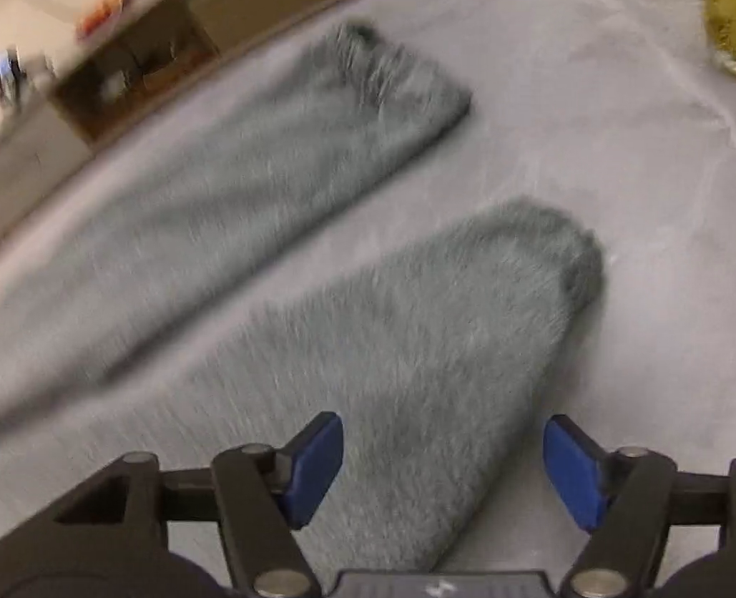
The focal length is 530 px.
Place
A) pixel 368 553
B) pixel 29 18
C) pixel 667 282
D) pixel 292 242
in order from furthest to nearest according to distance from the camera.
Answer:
pixel 29 18
pixel 292 242
pixel 667 282
pixel 368 553

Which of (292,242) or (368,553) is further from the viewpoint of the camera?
(292,242)

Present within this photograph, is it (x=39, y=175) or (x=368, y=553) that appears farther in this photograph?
(x=39, y=175)

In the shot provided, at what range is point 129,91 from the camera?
4.990 ft

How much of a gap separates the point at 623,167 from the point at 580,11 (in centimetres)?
16.8

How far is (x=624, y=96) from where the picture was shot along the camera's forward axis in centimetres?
25.0

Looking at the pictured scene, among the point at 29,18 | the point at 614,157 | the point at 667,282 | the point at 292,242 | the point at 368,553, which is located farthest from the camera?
the point at 29,18

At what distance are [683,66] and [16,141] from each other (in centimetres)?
175.8

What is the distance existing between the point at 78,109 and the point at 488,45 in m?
1.553

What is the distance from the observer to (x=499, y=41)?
0.326 metres

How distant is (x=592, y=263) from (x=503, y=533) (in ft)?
0.345

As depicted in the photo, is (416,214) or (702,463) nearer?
(702,463)

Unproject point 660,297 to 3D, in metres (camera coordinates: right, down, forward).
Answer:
(0.110, -0.001, 0.182)

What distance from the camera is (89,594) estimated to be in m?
0.053

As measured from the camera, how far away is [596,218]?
21.5 centimetres

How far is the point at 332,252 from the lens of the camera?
0.266 metres

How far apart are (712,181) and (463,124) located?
140 mm

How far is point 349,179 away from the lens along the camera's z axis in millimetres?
282

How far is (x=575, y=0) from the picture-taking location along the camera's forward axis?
0.324 meters

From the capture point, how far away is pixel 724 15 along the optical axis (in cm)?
19.4

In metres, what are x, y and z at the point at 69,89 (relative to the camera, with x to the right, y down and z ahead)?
(-0.962, -0.654, 1.416)

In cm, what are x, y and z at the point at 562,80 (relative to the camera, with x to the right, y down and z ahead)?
(10.9, -12.8, 27.7)

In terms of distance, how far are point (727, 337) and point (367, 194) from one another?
19.1 centimetres
